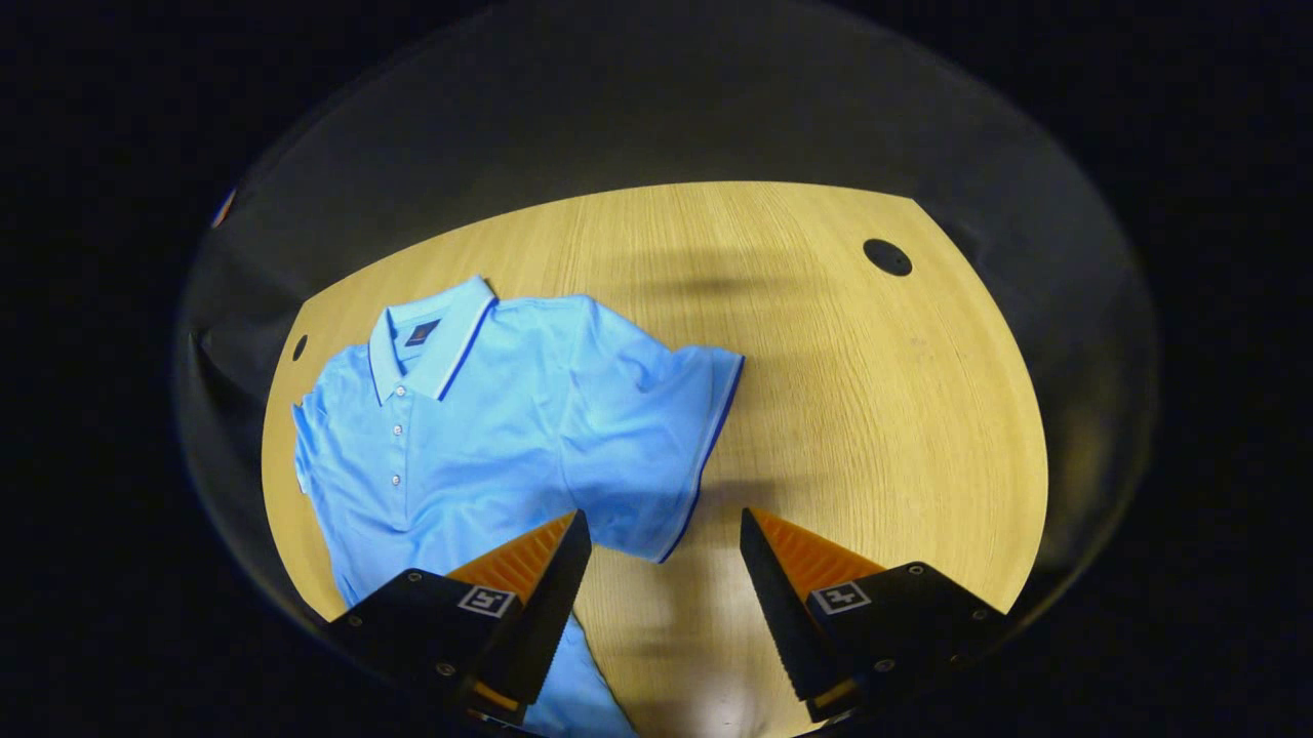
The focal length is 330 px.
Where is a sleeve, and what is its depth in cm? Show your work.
Position in the image: (649, 398)
Edges: (564, 411), (706, 461)
Span in pixels = sqrt((706 - 564)**2 + (461 - 411)**2) = 151 px
Real span ~ 9.2 cm
Distance from the camera = focal length * real span / span in pixels = 330 * 9.2 / 151 = 20.1 cm
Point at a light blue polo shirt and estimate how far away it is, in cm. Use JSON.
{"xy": [508, 413], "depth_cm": 20.6}
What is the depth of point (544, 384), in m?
0.21
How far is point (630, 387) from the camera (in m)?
0.21
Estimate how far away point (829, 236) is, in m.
0.26
